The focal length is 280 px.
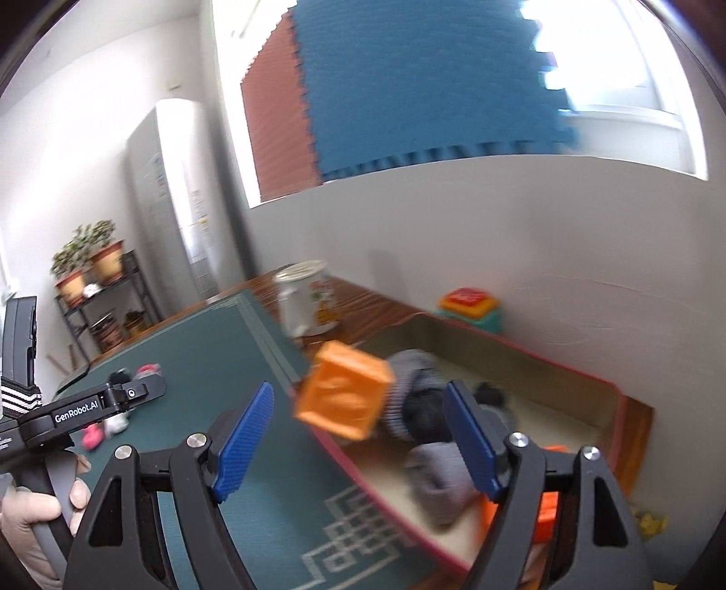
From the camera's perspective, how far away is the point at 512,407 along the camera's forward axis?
22.4 centimetres

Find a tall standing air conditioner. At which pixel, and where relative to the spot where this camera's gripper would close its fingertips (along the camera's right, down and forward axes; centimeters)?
(177, 191), offset (-87.2, -61.5, 93.4)

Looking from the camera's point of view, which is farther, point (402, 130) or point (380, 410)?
point (402, 130)

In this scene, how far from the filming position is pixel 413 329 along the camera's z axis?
31.3 centimetres

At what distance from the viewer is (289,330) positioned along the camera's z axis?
41.9cm

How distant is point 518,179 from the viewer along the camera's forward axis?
216 millimetres

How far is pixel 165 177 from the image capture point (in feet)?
3.293

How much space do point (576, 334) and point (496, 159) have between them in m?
0.196

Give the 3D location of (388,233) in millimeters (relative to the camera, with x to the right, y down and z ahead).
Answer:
(51, -123, 435)

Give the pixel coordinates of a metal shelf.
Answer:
(140,283)

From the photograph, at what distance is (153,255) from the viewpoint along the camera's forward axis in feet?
4.296

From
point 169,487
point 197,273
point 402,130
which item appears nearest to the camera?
point 169,487

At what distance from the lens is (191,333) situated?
56.5cm

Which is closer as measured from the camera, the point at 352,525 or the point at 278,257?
the point at 352,525

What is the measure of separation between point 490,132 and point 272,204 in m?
0.801

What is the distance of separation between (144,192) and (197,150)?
391 mm

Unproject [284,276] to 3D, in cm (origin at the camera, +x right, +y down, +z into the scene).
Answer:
(-11.1, -5.2, 42.0)

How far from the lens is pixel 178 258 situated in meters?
1.218

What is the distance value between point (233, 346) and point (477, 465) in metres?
0.472
